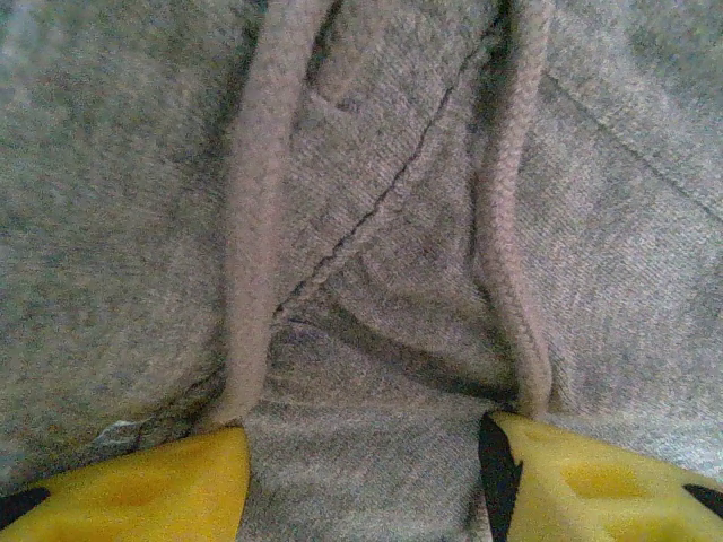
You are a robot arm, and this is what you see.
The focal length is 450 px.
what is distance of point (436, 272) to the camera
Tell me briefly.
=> Judging by eye, point (436, 272) is 8.2 centimeters from the camera.
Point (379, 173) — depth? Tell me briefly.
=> The z-distance from the camera to point (379, 173) is 7.4 centimeters.
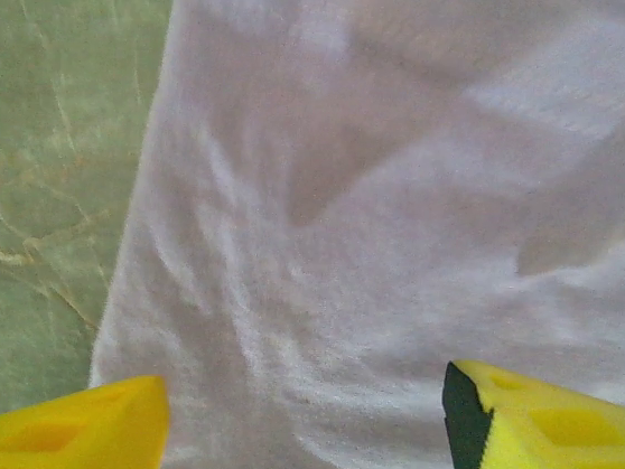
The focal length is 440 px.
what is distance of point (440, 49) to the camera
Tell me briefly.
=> Judging by eye, point (440, 49) is 11.0 centimeters from the camera.
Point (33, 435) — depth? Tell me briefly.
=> The z-distance from the camera to point (33, 435) is 7.1 centimeters.
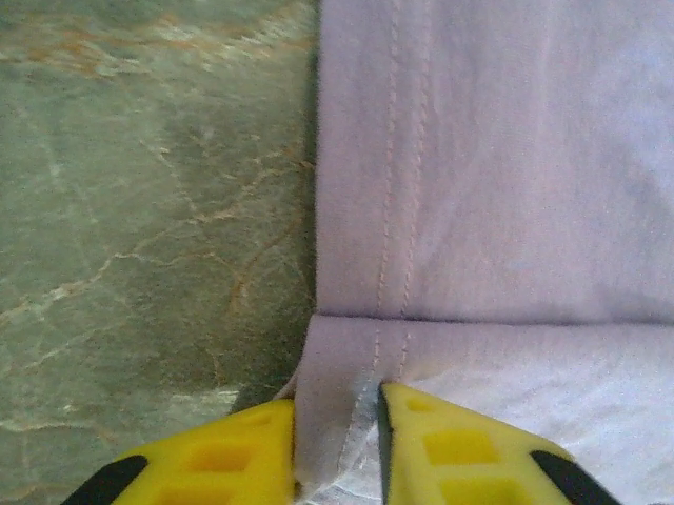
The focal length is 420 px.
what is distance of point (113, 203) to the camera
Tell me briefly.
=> Judging by eye, point (113, 203) is 8.8 centimeters from the camera.
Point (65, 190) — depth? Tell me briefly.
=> The z-distance from the camera to point (65, 190) is 8.6 centimeters.
